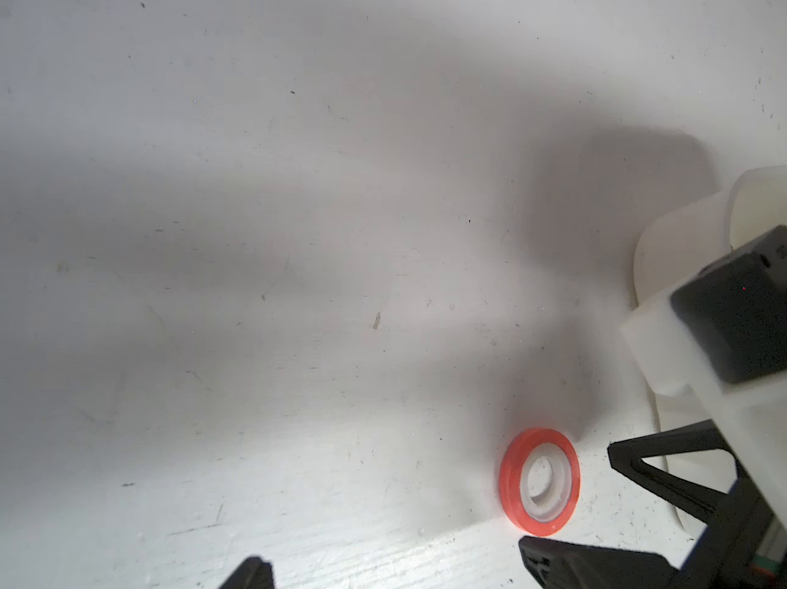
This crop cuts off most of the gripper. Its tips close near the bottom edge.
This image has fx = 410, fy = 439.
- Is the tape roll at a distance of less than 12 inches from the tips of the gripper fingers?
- yes
